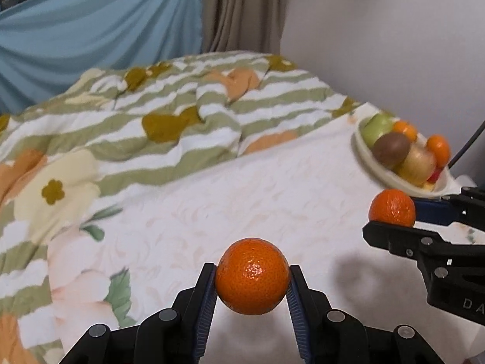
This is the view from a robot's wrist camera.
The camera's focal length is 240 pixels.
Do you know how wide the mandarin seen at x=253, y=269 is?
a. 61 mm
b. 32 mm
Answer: b
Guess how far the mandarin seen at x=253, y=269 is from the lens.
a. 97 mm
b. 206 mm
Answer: a
